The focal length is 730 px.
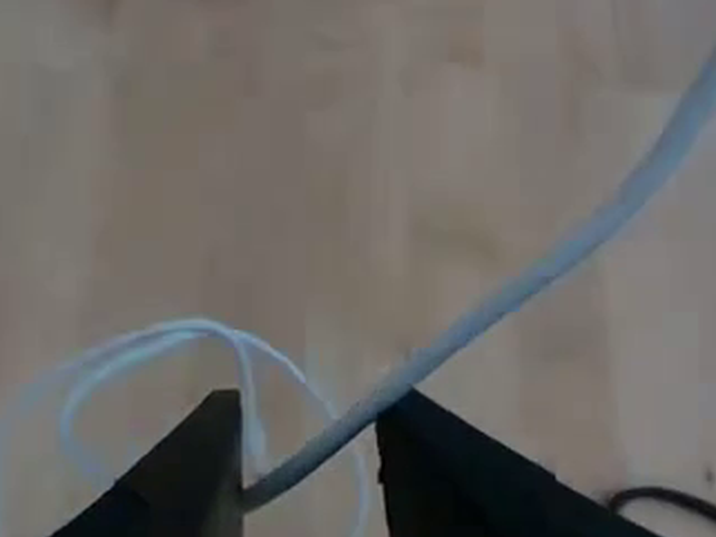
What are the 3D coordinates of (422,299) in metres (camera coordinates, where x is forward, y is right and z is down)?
(0.296, 0.024, 0.013)

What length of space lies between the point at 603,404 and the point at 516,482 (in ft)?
0.794

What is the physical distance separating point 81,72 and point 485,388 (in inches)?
8.14

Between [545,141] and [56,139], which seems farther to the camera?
[545,141]

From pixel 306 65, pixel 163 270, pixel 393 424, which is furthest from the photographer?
pixel 306 65

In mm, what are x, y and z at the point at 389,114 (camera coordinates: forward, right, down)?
(323, 12, -67)

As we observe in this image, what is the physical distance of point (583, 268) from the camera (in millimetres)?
323

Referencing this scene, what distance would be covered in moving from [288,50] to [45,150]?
0.115 m

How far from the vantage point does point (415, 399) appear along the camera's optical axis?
99 millimetres

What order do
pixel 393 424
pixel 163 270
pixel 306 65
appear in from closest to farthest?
pixel 393 424 < pixel 163 270 < pixel 306 65

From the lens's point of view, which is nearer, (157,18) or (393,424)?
(393,424)

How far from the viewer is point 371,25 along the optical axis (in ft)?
1.106

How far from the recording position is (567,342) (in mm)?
308

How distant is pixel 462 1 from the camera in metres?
0.357

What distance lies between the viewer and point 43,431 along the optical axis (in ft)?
0.773

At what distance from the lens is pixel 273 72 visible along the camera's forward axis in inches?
12.36

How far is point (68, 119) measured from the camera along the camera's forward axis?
0.278 m

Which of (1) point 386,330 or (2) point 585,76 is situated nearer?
(1) point 386,330

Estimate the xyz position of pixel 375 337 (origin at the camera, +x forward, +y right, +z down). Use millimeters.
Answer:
(284, 6, 27)

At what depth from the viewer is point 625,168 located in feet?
1.145

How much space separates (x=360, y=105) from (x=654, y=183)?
13.8 centimetres

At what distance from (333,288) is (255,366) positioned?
4.5 cm

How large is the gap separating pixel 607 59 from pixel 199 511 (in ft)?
1.159
